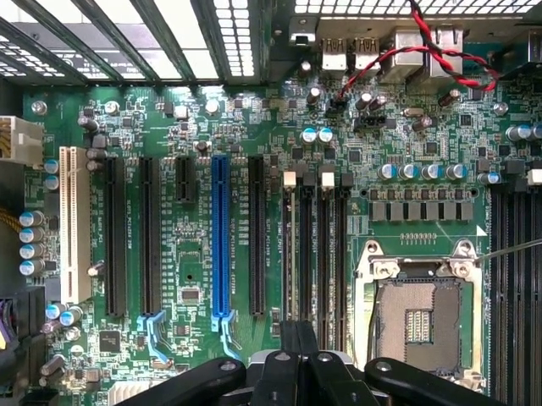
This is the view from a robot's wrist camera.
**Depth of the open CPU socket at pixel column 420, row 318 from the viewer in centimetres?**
Approx. 19.7 centimetres

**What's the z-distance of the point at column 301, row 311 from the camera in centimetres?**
Approx. 19.6 centimetres

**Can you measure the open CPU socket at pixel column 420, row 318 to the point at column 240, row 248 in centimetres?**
Approx. 11.5 centimetres

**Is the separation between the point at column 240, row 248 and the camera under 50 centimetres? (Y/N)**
Y

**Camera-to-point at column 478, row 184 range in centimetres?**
Approx. 19.8 centimetres

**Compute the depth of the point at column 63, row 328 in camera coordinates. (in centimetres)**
Approx. 19.4 centimetres

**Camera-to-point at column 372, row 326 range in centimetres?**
Approx. 18.5 centimetres

